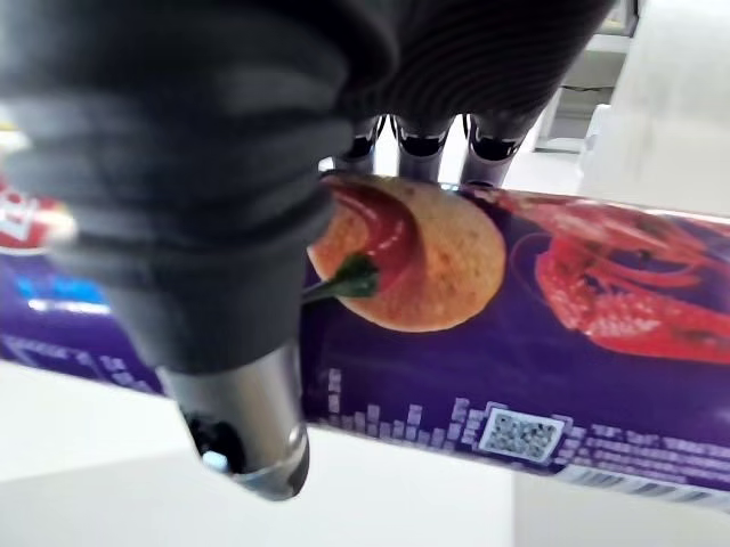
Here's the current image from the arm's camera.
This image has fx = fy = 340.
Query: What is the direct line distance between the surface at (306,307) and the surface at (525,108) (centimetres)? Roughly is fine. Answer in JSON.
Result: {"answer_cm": 7}
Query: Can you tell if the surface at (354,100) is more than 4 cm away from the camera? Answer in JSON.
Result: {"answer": true}
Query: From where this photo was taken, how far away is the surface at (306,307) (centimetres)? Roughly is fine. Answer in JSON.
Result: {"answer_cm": 9}
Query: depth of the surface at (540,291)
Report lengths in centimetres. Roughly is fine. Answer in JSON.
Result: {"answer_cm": 8}
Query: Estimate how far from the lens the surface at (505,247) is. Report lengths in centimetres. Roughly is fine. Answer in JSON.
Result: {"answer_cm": 9}
